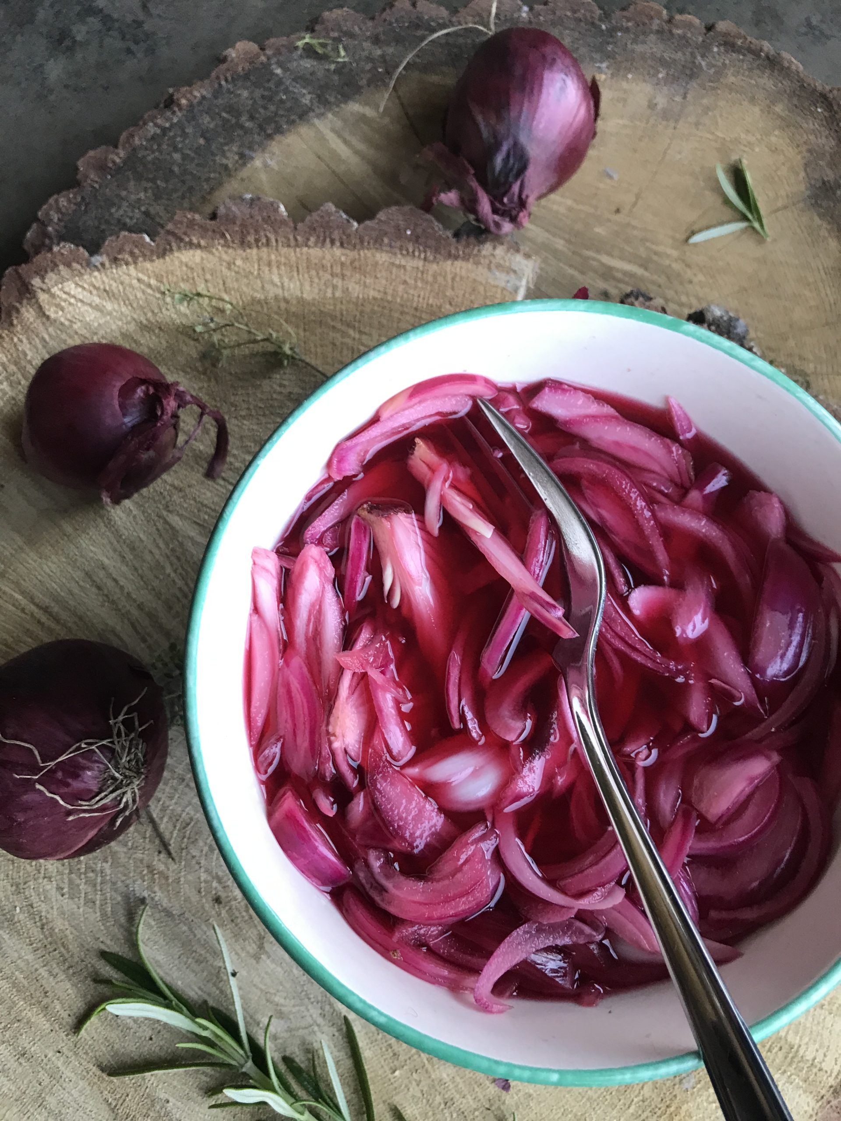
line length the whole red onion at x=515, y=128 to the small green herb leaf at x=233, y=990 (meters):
0.23
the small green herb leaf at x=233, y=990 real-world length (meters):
0.04
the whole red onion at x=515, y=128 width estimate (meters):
0.04
